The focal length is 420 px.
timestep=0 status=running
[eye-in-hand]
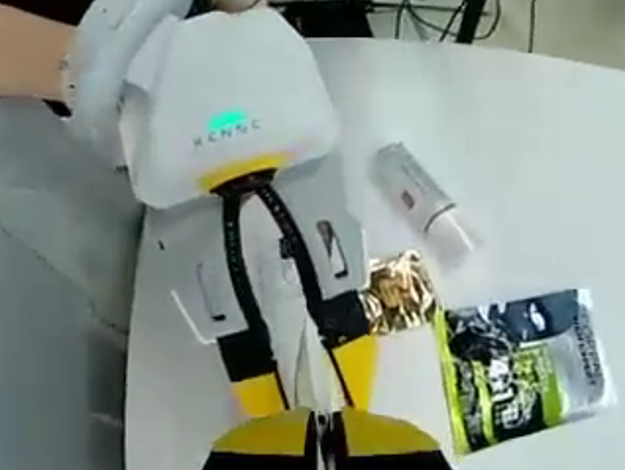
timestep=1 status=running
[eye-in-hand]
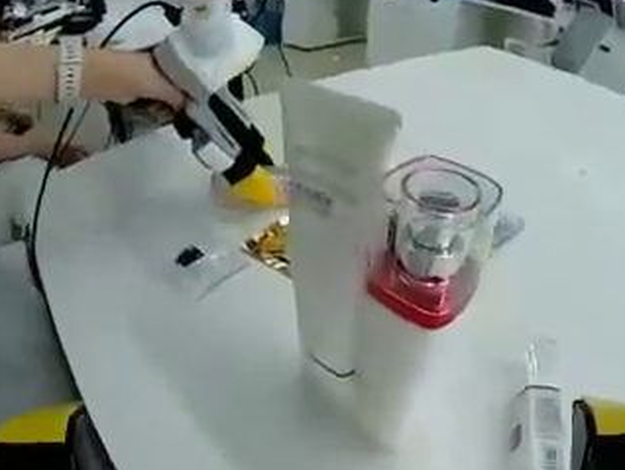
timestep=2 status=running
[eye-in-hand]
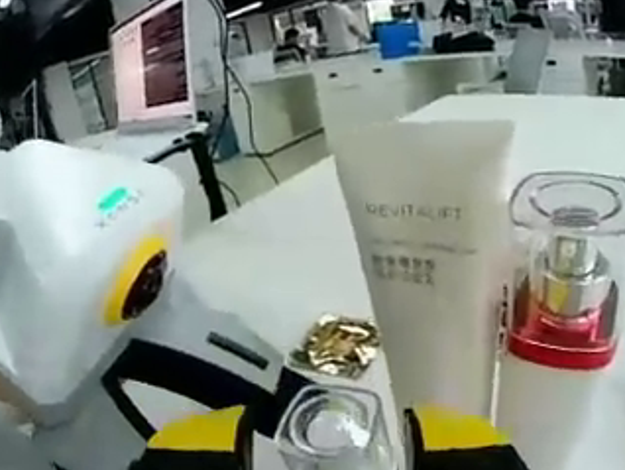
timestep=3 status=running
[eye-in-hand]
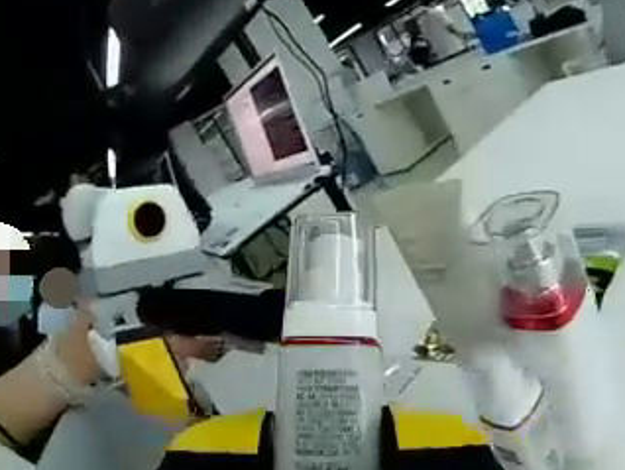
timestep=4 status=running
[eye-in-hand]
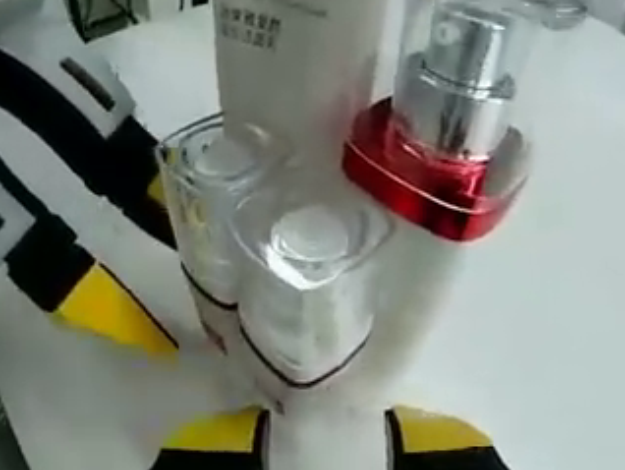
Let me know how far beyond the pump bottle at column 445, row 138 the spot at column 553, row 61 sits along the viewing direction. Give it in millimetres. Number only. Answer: 384
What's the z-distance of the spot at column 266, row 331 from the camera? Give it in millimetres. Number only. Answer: 93
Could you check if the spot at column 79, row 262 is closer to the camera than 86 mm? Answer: No.
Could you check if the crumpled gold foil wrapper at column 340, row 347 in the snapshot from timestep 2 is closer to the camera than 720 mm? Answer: Yes.
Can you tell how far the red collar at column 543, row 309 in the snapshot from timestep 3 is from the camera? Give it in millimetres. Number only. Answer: 153
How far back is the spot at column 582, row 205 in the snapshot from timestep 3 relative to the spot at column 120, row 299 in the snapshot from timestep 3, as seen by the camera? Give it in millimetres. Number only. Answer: 190
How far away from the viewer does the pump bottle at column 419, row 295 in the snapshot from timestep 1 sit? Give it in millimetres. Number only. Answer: 148
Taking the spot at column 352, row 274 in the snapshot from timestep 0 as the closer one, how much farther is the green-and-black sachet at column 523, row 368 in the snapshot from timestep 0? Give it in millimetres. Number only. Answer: 108
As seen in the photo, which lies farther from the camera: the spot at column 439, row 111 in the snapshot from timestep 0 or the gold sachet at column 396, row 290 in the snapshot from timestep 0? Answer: spot at column 439, row 111 in the snapshot from timestep 0
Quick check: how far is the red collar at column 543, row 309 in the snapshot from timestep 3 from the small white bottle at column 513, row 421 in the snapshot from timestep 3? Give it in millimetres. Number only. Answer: 54
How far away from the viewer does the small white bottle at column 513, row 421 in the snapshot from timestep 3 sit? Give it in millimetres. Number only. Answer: 158
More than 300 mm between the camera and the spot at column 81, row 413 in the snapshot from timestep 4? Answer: No.
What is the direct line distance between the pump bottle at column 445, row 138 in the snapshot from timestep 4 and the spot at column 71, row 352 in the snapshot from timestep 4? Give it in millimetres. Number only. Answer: 197
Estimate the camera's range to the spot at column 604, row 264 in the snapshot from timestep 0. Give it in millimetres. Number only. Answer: 339
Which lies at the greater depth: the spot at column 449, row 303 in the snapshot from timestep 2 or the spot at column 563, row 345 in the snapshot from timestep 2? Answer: spot at column 449, row 303 in the snapshot from timestep 2
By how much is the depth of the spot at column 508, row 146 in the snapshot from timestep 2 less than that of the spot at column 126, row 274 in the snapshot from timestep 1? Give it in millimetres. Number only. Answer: 242
